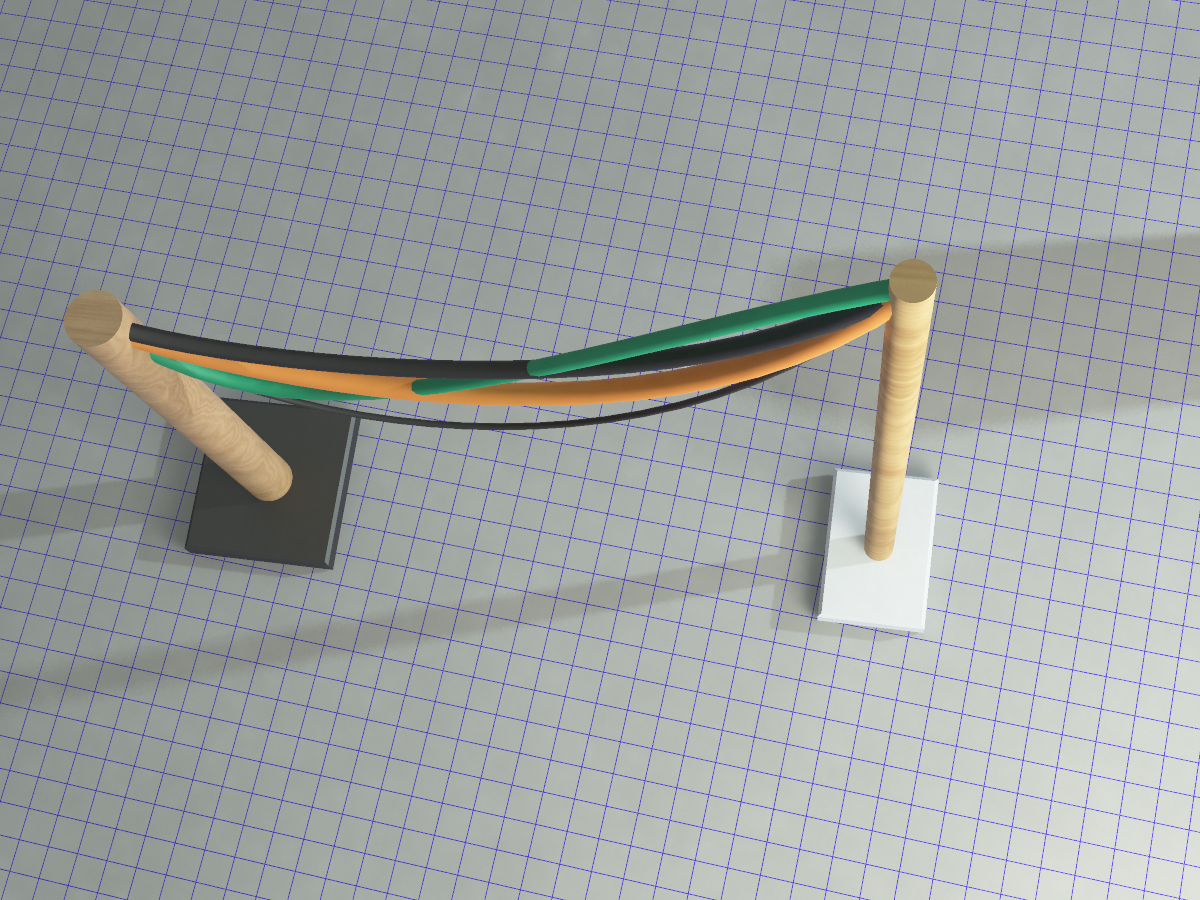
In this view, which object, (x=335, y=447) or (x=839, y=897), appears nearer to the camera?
(x=839, y=897)

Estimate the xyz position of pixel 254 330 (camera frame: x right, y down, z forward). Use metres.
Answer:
(-0.214, -0.074, 1.127)

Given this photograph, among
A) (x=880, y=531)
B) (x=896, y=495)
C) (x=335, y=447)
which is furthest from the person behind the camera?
(x=335, y=447)

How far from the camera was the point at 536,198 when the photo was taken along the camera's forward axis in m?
1.129

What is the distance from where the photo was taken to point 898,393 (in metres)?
0.733

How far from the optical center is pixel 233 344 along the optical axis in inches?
32.90

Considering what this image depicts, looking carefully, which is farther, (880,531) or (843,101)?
(843,101)

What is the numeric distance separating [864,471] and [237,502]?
0.370m

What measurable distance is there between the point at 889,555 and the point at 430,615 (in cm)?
26.8

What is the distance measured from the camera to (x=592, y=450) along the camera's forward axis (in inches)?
42.49

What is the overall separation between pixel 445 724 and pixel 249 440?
0.198 meters

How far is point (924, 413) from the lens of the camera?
1.062m

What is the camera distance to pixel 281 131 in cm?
116.3

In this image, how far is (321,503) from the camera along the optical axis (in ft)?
3.523

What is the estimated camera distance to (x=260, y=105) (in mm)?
1170

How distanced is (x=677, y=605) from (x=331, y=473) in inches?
8.66

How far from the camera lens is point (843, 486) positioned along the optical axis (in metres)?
1.040

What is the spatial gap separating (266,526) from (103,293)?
27.8 cm

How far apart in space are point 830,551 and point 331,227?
1.231 feet

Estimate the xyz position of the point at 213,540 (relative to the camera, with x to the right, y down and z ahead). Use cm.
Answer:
(-22.9, 5.4, 107.5)

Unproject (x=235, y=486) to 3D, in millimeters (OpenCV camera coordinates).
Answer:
(-217, 22, 1083)

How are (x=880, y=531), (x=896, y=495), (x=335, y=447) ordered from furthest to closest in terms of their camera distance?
(x=335, y=447) → (x=880, y=531) → (x=896, y=495)
